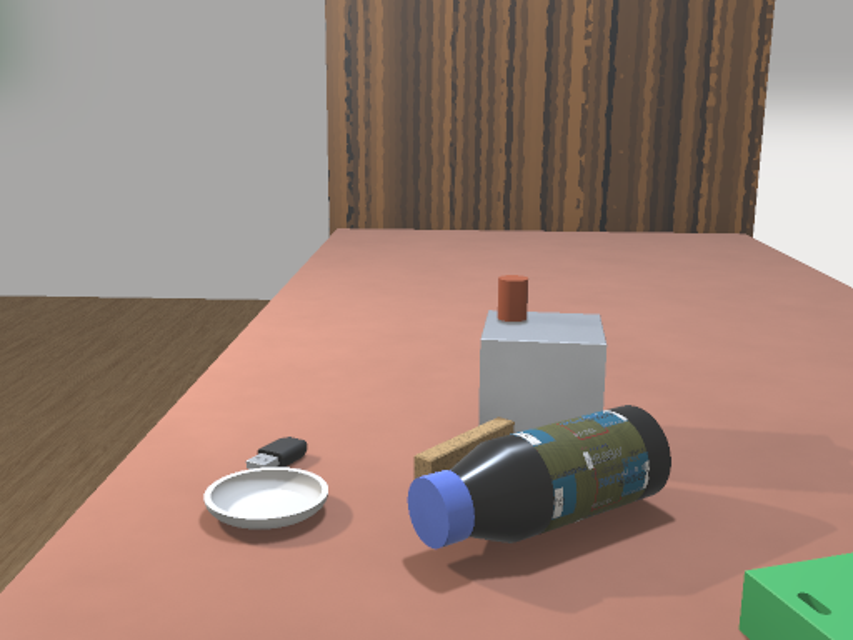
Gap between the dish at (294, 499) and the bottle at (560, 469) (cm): 4.8
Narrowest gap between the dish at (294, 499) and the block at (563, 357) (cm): 9.4
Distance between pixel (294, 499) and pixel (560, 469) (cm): 13.1
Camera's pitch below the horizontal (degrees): 14
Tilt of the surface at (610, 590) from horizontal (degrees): 0
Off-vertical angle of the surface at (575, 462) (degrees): 37
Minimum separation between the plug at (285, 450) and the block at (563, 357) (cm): 9.2
